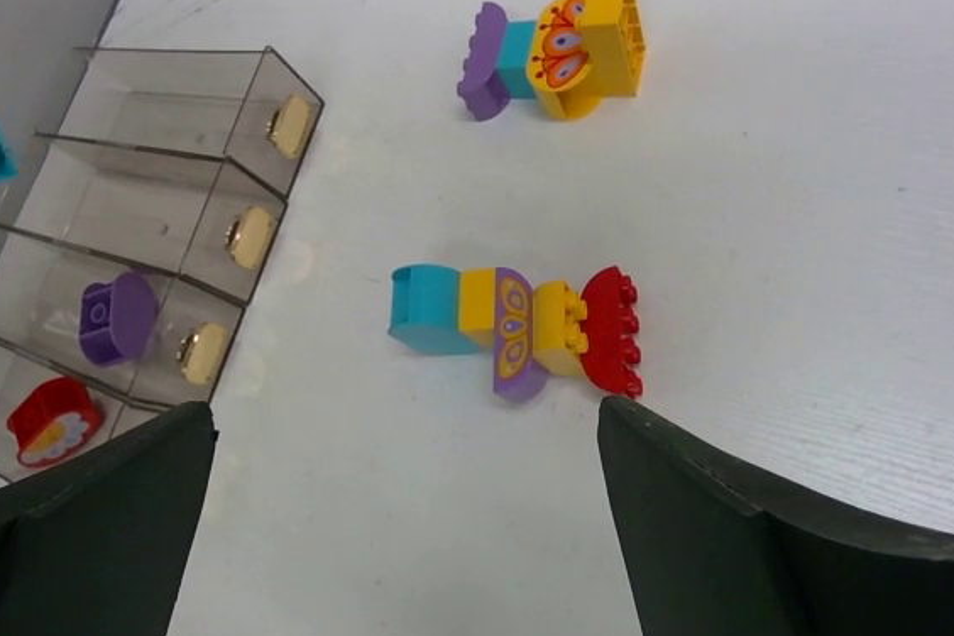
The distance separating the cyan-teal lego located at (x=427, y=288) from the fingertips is 18.6 cm.
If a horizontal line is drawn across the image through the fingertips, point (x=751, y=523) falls below it.
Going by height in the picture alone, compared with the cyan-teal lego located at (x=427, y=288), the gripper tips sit lower.
